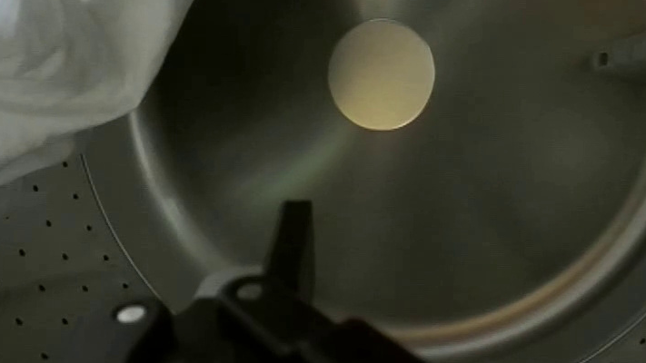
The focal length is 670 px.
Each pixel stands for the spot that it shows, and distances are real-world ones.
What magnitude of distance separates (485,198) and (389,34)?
14.2 centimetres

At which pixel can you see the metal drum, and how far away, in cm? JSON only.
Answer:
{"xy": [512, 152], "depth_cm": 45.4}

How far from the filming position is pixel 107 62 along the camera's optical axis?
0.313m

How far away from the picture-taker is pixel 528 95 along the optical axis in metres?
0.449

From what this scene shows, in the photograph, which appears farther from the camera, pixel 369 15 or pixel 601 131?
pixel 369 15

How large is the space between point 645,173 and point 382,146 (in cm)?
18.2

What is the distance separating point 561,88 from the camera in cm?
43.7

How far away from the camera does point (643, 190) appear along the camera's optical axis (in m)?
0.407

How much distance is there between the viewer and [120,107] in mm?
329

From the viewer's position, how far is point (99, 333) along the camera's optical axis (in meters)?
0.106

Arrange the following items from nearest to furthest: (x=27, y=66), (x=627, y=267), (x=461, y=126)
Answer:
(x=27, y=66), (x=627, y=267), (x=461, y=126)

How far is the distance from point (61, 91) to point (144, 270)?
25.4 centimetres

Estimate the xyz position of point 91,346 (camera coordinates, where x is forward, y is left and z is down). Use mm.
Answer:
(103, 34, 24)

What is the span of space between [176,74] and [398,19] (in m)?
0.181

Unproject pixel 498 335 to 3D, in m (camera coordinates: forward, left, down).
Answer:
(0.443, -0.117, 0.102)

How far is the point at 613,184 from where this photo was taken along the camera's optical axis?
16.40 inches

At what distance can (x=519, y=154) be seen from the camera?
0.452m

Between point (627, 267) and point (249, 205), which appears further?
point (249, 205)
